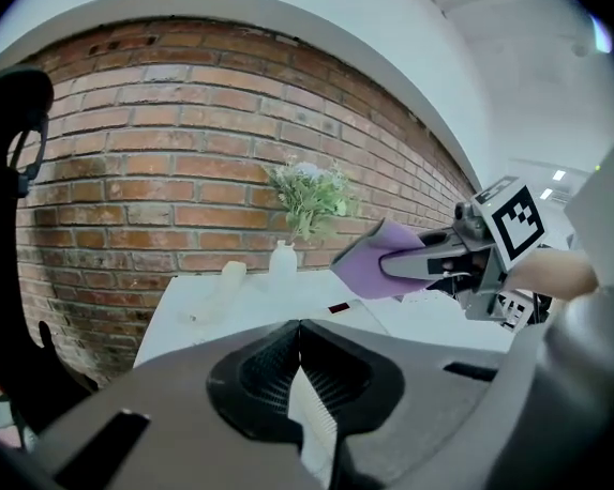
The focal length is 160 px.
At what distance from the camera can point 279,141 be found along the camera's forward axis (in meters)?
0.368

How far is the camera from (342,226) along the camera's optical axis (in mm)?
544

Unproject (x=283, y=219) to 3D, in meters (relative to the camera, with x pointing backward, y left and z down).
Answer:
(-0.439, 0.065, -0.070)

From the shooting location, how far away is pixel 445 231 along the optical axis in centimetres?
18.1

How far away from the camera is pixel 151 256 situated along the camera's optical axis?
302mm

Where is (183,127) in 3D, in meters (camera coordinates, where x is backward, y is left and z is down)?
(-0.256, 0.274, -0.266)

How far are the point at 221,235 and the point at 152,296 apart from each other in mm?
269

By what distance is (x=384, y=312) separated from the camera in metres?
0.361

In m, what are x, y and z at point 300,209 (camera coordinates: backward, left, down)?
(-0.338, 0.013, -0.076)

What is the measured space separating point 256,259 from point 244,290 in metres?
0.105

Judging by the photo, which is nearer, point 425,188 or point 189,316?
point 189,316

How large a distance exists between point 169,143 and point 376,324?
0.542 m

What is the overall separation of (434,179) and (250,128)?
3.252 ft

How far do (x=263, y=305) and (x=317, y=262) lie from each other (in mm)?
264

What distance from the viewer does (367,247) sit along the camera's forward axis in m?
0.204

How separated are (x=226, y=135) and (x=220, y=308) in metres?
0.380

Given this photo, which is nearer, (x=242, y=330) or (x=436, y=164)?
(x=242, y=330)

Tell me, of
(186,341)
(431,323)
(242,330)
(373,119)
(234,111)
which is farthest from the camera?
(373,119)

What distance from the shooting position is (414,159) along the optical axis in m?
0.636

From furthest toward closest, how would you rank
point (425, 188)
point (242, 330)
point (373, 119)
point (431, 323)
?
point (425, 188) → point (373, 119) → point (431, 323) → point (242, 330)

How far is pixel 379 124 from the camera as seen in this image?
1.616 ft

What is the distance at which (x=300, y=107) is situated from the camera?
36.0cm

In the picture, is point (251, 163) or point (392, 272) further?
point (251, 163)
